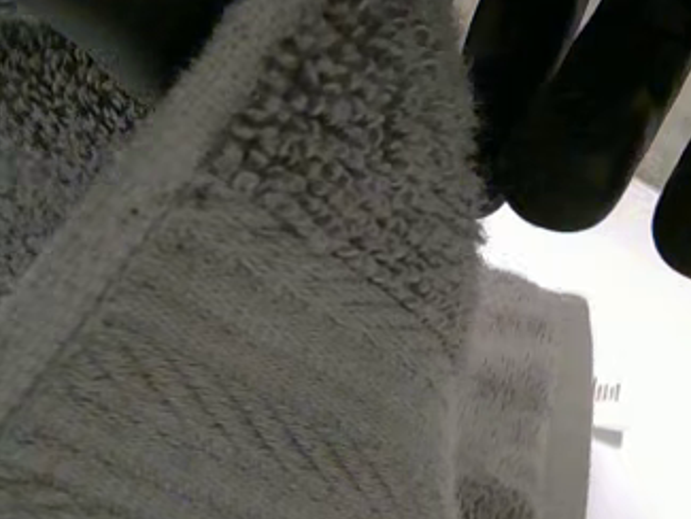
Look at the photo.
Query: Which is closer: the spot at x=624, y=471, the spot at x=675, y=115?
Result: Closer: the spot at x=624, y=471
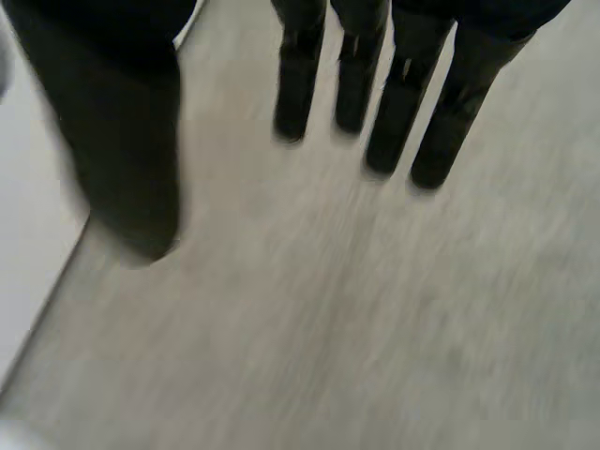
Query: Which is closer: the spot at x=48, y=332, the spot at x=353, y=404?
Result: Closer: the spot at x=353, y=404
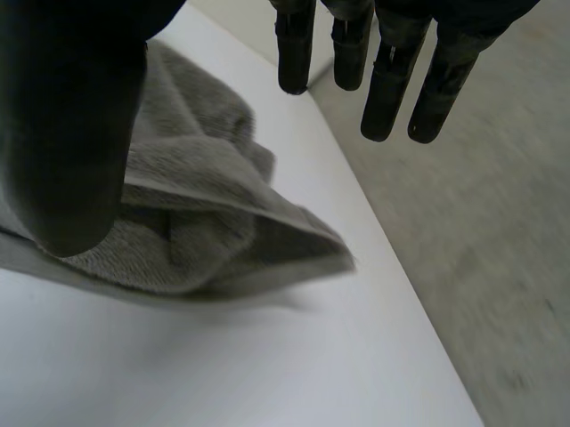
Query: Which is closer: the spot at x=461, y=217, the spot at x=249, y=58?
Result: Closer: the spot at x=461, y=217
